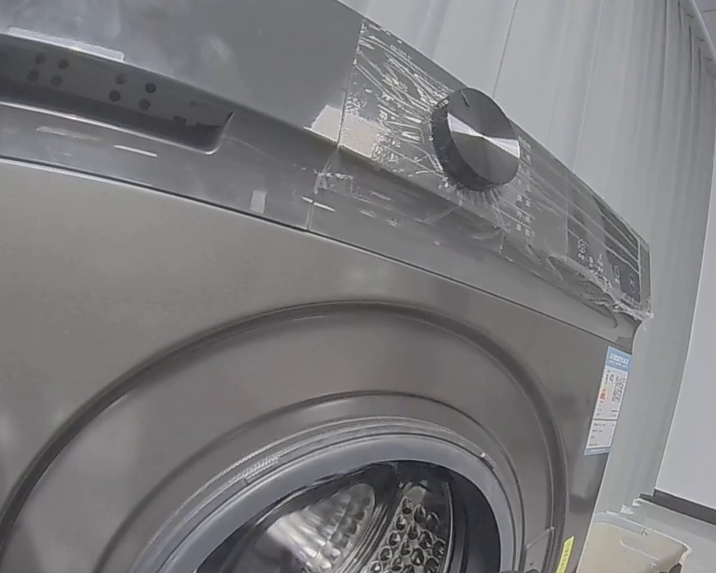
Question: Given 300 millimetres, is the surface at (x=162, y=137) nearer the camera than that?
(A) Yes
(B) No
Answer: A

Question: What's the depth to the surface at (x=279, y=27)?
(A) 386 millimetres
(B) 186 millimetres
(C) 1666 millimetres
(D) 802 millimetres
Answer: B

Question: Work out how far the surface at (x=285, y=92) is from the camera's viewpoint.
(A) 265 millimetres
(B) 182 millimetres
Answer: B

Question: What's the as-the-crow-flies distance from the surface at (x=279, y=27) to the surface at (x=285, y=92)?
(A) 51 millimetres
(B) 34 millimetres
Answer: B

